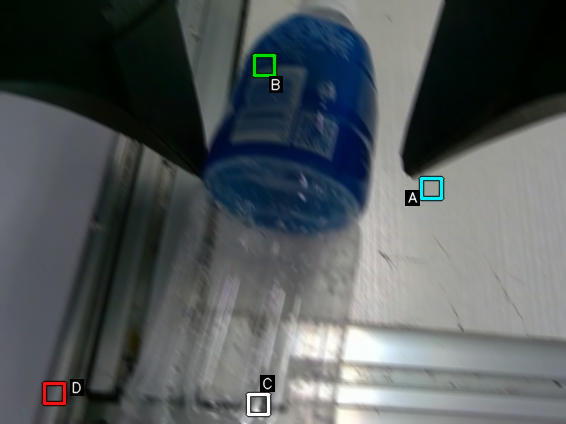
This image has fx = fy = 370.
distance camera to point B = 13 centimetres
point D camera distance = 15 centimetres
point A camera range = 19 centimetres
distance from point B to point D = 15 centimetres
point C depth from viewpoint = 16 centimetres
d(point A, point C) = 13 centimetres
